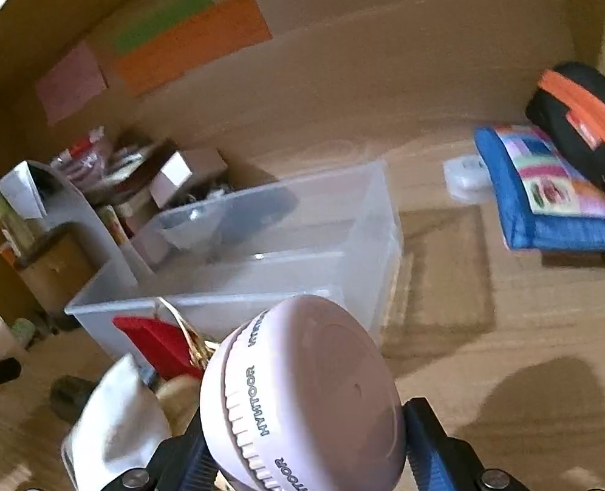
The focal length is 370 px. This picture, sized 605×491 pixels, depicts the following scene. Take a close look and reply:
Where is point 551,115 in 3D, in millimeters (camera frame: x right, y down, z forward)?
(191, -112, 235)

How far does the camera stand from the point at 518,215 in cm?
21.4

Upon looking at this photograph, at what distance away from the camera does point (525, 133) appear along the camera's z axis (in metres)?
0.290

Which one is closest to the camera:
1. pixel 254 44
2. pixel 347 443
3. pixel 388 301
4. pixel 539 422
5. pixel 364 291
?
pixel 347 443

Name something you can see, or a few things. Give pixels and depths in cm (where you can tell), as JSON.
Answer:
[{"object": "blue pouch", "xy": [562, 196], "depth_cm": 20.9}, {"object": "clear storage bin", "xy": [252, 269]}]

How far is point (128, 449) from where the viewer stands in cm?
15.9

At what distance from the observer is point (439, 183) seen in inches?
15.92

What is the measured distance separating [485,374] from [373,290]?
8.6cm

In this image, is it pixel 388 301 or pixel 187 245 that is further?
pixel 187 245

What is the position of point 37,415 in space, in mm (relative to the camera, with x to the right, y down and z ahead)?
(-275, 158, 283)

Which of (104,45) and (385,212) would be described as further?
(104,45)

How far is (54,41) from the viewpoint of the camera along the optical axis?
394mm

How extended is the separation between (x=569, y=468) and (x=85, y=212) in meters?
0.500

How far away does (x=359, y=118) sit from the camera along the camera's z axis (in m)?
0.396

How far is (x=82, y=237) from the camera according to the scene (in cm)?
43.2

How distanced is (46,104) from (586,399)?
71.8cm

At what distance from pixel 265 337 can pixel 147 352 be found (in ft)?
0.587

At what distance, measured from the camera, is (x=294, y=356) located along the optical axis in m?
0.082
